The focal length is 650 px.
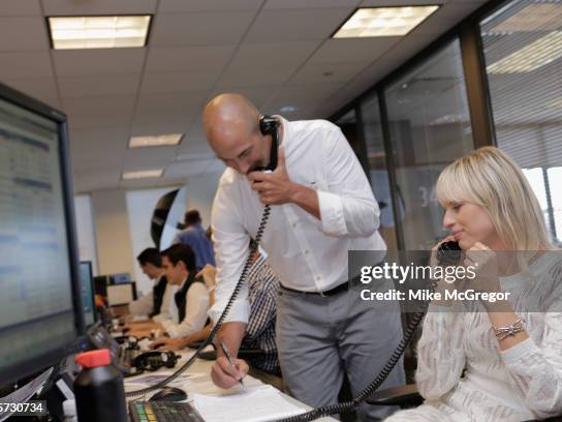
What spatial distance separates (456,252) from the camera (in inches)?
56.9

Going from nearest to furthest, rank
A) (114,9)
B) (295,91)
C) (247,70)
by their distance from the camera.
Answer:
1. (114,9)
2. (247,70)
3. (295,91)

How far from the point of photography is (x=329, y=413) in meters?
1.39

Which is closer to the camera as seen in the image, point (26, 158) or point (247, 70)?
point (26, 158)

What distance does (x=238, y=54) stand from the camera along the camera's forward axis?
5.09m

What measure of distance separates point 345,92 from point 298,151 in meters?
5.03

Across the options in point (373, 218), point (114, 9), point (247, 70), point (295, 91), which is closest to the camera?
point (373, 218)

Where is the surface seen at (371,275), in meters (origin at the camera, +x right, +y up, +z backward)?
(0.30, -0.21, -2.13)

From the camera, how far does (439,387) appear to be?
1572mm

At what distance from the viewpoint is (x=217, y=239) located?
2.17m

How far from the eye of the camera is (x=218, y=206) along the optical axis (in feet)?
7.21

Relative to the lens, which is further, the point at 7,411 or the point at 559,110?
the point at 559,110

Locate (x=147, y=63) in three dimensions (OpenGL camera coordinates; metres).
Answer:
(-1.03, 1.13, -5.04)

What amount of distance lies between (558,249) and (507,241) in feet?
0.39

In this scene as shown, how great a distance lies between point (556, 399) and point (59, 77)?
4.66 meters

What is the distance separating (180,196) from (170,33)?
22.7 feet

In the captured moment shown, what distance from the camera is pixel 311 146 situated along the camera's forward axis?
6.87ft

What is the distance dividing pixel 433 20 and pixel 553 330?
159 inches

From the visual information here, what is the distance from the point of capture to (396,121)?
21.5ft

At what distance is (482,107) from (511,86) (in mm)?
347

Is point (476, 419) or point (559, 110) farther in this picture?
point (559, 110)

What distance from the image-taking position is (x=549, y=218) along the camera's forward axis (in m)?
4.22

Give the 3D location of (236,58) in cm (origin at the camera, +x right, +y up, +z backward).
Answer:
(-36, 121, -519)
